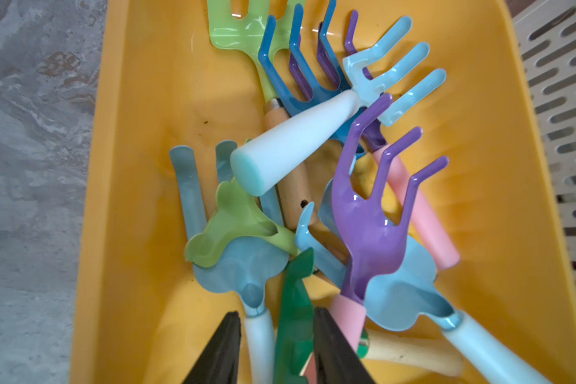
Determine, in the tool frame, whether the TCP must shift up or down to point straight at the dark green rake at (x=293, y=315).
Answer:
down
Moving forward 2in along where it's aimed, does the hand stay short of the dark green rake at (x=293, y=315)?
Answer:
no
